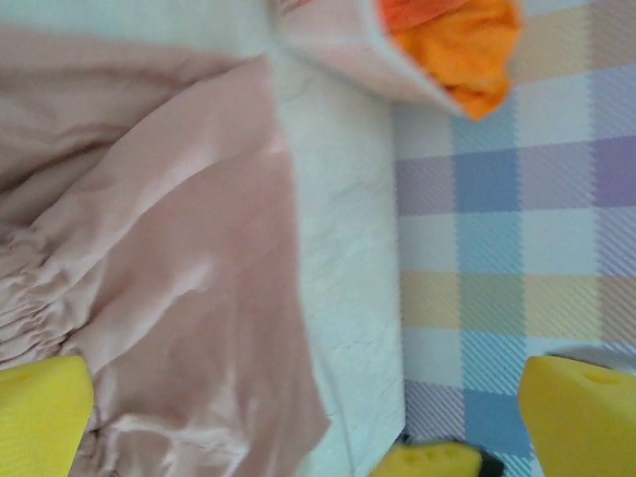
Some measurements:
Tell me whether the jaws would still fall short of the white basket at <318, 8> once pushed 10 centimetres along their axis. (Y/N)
Y
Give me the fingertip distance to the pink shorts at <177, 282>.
Around 14.9 centimetres, I'd say.
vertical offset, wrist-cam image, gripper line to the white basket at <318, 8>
You need 7.3 centimetres up.
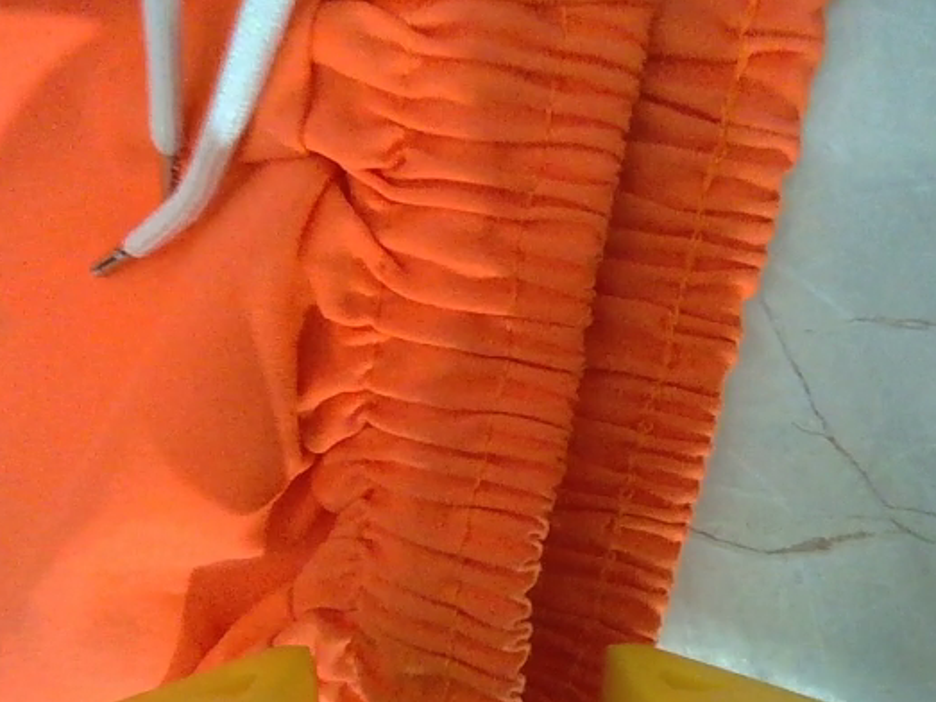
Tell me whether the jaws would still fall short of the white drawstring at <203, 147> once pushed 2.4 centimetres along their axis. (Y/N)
Y
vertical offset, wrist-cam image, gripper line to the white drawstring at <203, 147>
You need 6.3 centimetres up.
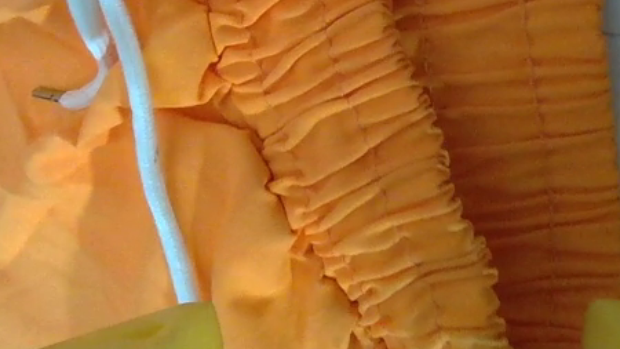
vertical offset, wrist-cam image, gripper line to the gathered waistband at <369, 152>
You need 2.4 centimetres up.
